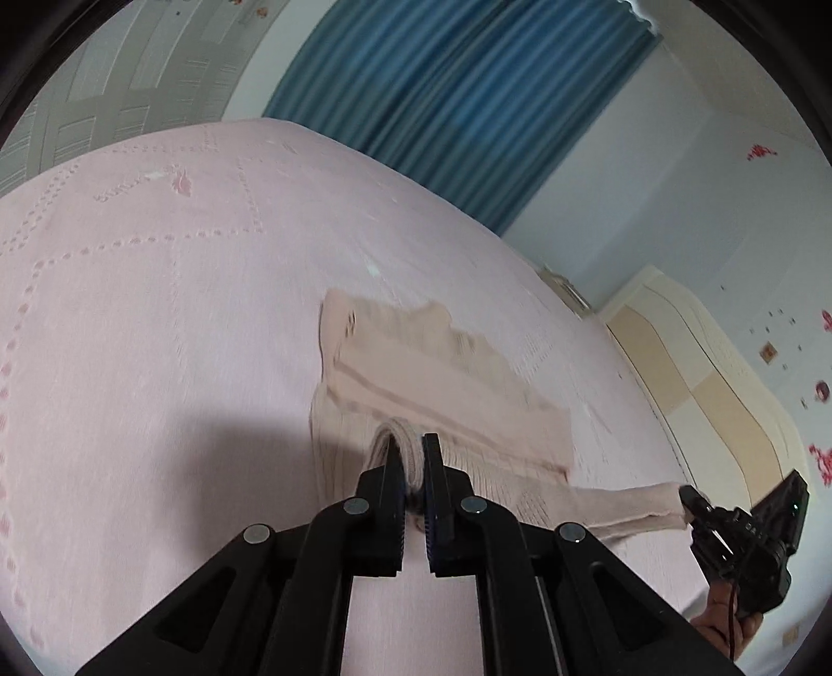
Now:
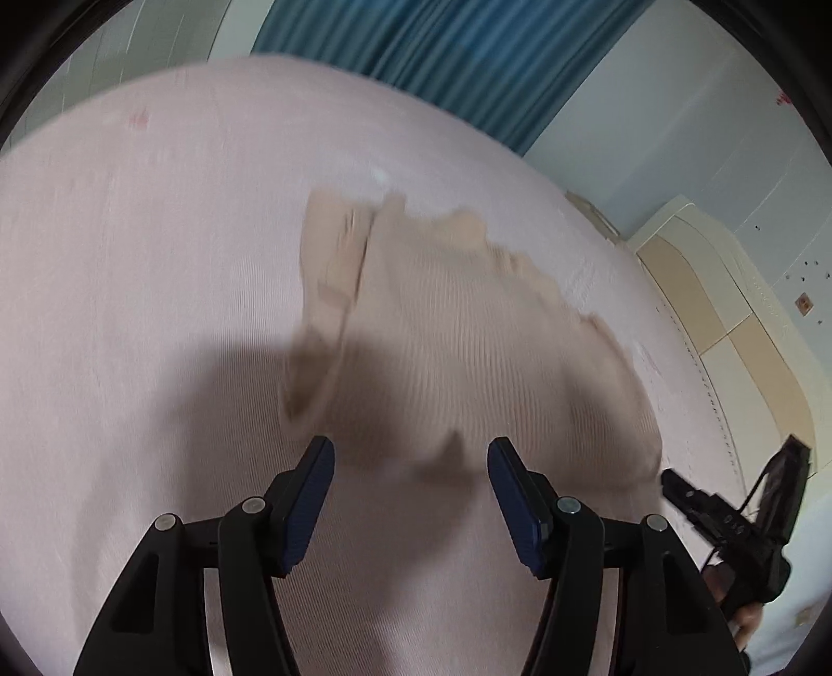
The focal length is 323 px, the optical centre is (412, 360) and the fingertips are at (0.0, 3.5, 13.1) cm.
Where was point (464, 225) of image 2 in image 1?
[434, 316]
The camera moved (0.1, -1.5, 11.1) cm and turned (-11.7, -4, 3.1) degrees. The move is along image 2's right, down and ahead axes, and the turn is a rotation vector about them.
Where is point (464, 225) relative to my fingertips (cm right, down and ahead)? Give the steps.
Match in image 1: (434, 316)
Lens distortion: too large to triangulate
Estimated depth ≈ 32.2 cm
Right of the camera ≈ 5.6 cm
Down from the camera ≈ -14.6 cm
From the fingertips = (right, down, depth) − fingertips = (5.6, -14.6, 32.2) − (0.0, 3.5, 13.1) = (5.6, -18.1, 19.1) cm
If I closed now, would that point be between the fingertips? no
